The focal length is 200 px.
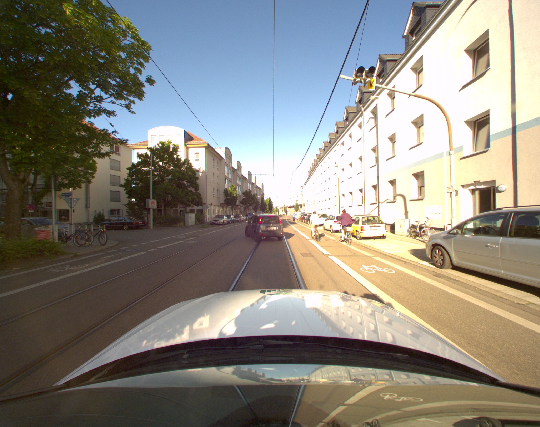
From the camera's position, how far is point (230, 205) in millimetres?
40819

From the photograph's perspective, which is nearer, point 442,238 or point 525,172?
point 442,238

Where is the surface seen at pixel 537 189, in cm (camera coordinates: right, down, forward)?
(810, -71, 619)

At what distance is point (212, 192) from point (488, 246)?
120 feet

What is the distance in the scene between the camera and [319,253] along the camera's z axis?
25.3 feet

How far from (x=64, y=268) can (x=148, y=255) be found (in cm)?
221

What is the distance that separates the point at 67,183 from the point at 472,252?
3876cm

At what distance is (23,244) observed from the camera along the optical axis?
6.70m

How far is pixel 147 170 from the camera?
25105 mm

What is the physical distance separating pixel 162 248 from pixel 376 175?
15572mm

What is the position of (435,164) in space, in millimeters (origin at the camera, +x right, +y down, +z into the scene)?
(8134, -2380, 10158)

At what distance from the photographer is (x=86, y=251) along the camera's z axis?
8.31m

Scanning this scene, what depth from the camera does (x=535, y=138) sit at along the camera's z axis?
20.5 ft

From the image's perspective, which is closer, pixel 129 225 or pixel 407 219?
pixel 407 219

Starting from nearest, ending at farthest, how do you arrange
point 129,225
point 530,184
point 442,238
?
point 442,238 < point 530,184 < point 129,225

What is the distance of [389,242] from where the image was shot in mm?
10030

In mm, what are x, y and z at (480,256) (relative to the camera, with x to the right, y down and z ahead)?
(4592, 967, 4486)

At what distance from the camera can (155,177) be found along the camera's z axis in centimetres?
3034

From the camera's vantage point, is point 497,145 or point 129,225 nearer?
point 497,145

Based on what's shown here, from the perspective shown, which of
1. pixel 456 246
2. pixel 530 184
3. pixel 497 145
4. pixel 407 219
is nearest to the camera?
pixel 456 246

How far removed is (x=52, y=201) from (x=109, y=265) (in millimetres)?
4242

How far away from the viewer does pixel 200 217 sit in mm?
30390

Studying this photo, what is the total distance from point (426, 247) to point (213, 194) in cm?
3597
